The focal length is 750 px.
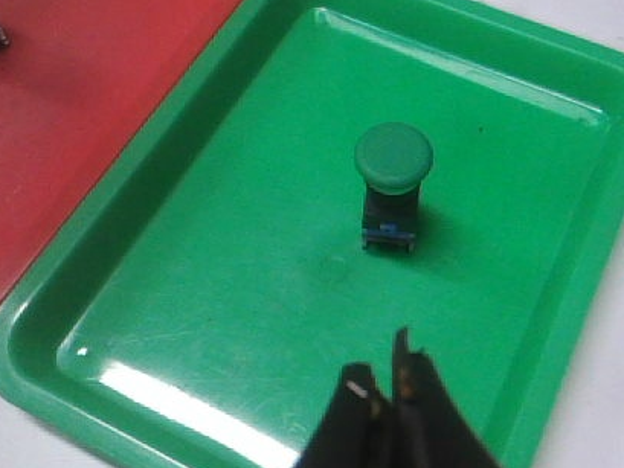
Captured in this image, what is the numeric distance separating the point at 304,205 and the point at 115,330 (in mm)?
121

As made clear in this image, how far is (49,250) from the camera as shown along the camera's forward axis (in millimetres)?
395

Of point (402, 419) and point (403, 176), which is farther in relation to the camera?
point (403, 176)

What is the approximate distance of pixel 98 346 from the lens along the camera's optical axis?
398 millimetres

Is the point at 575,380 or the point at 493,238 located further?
the point at 493,238

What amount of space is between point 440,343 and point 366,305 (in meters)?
0.044

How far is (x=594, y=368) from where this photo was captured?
37.7 centimetres

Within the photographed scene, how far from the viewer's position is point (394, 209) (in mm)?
379

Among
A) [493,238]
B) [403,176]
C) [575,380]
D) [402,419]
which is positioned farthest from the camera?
[493,238]

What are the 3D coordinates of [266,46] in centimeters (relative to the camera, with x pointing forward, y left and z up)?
(48.2, 2.9, 12.0)

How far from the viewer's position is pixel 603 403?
369mm

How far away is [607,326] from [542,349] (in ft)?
0.185

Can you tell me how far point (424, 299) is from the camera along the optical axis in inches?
15.76

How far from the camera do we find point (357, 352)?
389 millimetres

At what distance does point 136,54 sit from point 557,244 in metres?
0.288

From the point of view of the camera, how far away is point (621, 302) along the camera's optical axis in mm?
393

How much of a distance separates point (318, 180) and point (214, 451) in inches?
6.33

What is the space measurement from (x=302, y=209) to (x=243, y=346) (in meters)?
0.087

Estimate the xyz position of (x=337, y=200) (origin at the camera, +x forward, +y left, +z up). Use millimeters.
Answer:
(433, -15, 19)

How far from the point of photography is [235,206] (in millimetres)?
434

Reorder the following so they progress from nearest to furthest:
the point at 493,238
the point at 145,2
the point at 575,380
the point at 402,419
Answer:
1. the point at 402,419
2. the point at 575,380
3. the point at 493,238
4. the point at 145,2

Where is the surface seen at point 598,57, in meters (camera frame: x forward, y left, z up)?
(0.435, -0.171, 0.106)
